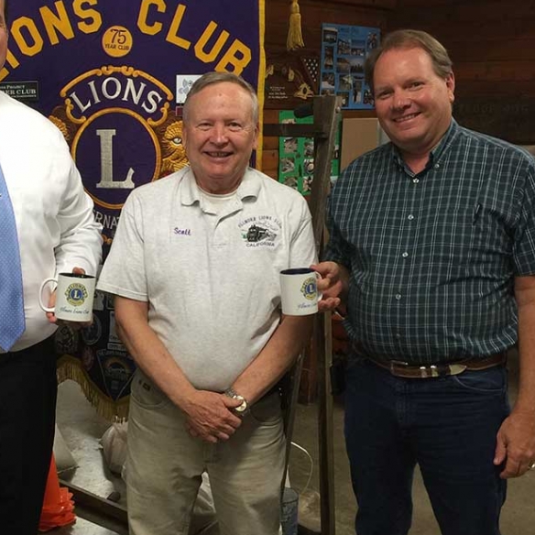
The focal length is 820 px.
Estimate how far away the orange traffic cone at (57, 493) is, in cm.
301.4
